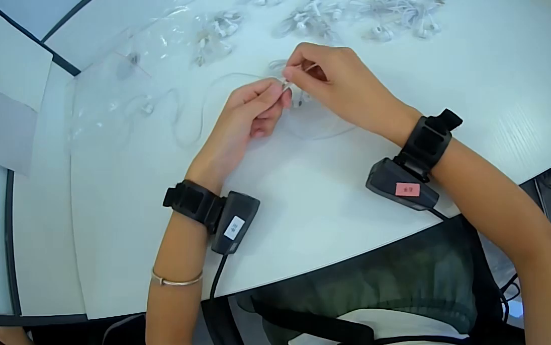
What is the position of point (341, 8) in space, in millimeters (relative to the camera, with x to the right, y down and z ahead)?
(87, -228, 379)

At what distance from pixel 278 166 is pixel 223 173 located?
0.066 meters

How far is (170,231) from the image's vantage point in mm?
315

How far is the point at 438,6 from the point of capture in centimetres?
33.9

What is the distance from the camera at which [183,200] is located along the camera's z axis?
307 millimetres

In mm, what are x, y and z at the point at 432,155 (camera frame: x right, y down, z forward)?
(141, -15, 253)

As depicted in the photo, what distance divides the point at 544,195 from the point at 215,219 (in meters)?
0.953

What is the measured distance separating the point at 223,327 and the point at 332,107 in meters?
0.321

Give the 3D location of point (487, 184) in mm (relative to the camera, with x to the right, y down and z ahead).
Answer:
(190, 12, 231)

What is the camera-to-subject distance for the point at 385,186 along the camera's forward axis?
0.894 ft

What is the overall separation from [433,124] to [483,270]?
0.381 meters

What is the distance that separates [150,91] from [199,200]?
0.763 feet

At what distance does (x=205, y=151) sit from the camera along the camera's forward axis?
31.6 cm

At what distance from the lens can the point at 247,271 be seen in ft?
1.091

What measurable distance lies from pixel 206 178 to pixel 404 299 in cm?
29.3

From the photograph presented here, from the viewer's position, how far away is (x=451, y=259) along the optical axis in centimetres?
38.4

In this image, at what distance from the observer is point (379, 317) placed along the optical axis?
35.1 centimetres

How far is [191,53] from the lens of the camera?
1.411ft
